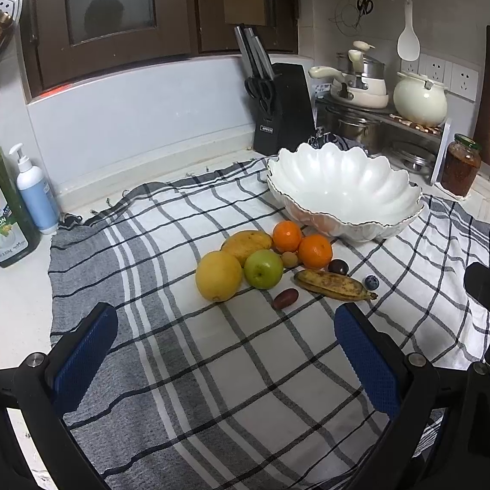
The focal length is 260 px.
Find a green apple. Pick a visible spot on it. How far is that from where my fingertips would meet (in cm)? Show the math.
Where the fingertips would meet: pixel (225, 298), depth: about 13.1 cm
Green apple: pixel (263, 267), depth: about 30.4 cm
Forward = object depth - fingertip depth = 30.4 - 13.1 = 17.3 cm
Right of the fingertips: about 4.4 cm
Down from the fingertips: about 1.0 cm
Distance = sqrt(forward^2 + right^2 + down^2) = sqrt(17.3^2 + 4.4^2 + 1.0^2) = 17.9 cm
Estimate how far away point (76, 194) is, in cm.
49.6
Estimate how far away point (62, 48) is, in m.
0.363
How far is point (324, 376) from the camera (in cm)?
22.6
